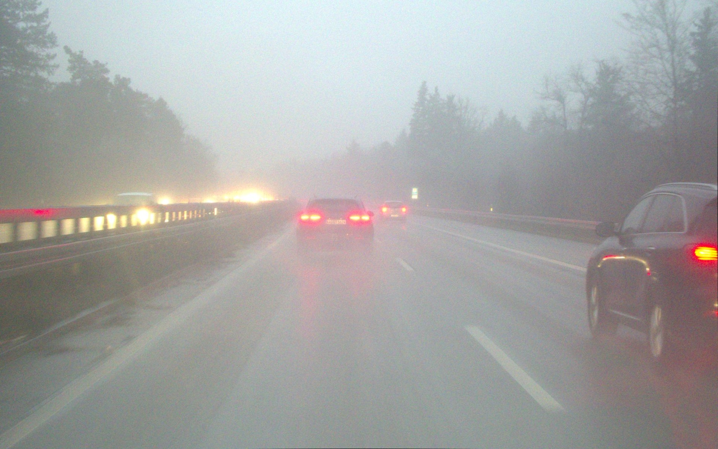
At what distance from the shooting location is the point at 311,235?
29.5 m

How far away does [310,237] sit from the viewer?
29.6 metres

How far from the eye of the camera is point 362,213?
29.6 metres

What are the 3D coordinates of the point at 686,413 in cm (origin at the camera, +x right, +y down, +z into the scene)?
(241, 140, 935)

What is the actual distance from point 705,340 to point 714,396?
107cm

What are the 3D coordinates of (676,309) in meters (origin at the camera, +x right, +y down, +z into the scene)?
(2.33, 0.65, 9.34)

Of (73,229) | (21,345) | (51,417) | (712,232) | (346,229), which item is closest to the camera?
(51,417)

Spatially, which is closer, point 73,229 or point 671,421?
point 671,421

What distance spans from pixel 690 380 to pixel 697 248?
3.16 ft

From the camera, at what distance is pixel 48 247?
720 inches

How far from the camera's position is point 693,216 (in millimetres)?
9192

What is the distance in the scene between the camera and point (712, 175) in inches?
367

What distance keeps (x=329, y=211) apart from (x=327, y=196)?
366 mm

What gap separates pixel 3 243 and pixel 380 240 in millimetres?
14599

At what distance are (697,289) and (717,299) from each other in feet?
0.54

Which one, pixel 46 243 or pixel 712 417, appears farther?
pixel 46 243

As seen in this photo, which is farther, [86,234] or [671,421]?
[86,234]

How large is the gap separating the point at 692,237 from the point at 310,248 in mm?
20442

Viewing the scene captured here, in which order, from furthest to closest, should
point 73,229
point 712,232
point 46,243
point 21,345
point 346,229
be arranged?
1. point 346,229
2. point 73,229
3. point 46,243
4. point 21,345
5. point 712,232

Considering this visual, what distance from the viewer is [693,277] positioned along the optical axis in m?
9.21

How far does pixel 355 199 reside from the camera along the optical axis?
2964 centimetres

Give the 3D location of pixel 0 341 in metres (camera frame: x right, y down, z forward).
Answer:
(-3.22, 1.09, 11.60)

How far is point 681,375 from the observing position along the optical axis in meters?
9.33
